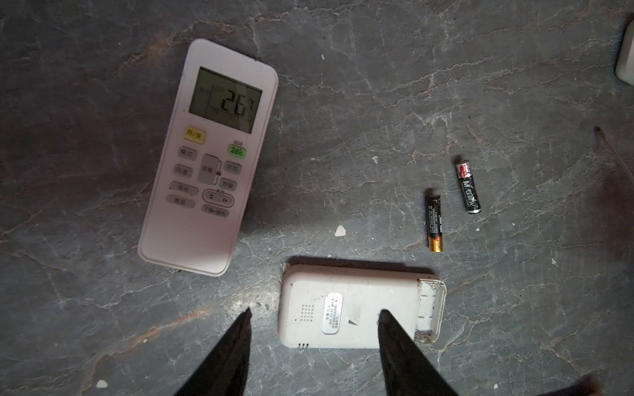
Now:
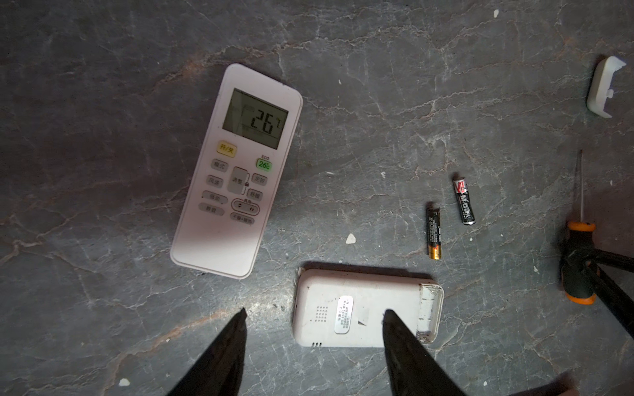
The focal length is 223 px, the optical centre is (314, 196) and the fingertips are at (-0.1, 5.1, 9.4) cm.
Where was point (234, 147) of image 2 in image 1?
[202, 132]
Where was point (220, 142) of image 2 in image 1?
[187, 127]
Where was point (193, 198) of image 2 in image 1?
[160, 190]
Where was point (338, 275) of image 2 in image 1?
[325, 270]
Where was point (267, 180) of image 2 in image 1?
[241, 168]
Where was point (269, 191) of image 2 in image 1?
[244, 180]
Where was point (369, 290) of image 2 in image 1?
[360, 287]
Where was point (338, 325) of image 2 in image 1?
[327, 325]
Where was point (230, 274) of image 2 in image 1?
[205, 271]
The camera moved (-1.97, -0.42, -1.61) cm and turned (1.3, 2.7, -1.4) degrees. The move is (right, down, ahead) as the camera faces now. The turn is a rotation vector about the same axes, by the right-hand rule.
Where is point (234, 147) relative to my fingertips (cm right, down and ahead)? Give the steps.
Same point in image 1: (202, 132)
Lens distortion: small
With the camera's turn undone = (202, 132) rotated by (-1.3, -2.7, 1.4) degrees = (191, 133)
Disparity in x = 191 - 234 = -43 px
Pixels from centre = 191 - 314 = -123 px
Depth = (focal length * move right - pixels from centre * move ahead) / disparity = (223 * (-1.97) - (-123) * (-1.61)) / (-43) = (-439.31 - 198.03) / (-43) = -637.34 / (-43) = 14.8 cm
Right of the camera ~ -5.3 cm
Down from the camera ~ -3.1 cm
Offset = (right, down, depth) - fingertips = (-5.3, -3.1, 14.8) - (-0.1, 5.1, 9.4) = (-5.2, -8.2, 5.4) cm
Is that point where the fingertips would close? no
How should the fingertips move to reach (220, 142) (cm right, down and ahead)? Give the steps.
Same point in image 1: (187, 127)
Lens distortion: small
With the camera's turn undone = (187, 127) rotated by (-1.3, -2.7, 1.4) degrees = (175, 127)
Disparity in x = 175 - 220 = -45 px
Pixels from centre = 175 - 314 = -139 px
Depth = (focal length * move right - pixels from centre * move ahead) / disparity = (223 * (-1.97) - (-139) * (-1.61)) / (-45) = (-439.31 - 223.79) / (-45) = -663.1 / (-45) = 14.7 cm
Right of the camera ~ -6.2 cm
Down from the camera ~ -3.4 cm
Offset = (right, down, depth) - fingertips = (-6.2, -3.4, 14.7) - (-0.1, 5.1, 9.4) = (-6.1, -8.5, 5.3) cm
Is that point where the fingertips would close? no
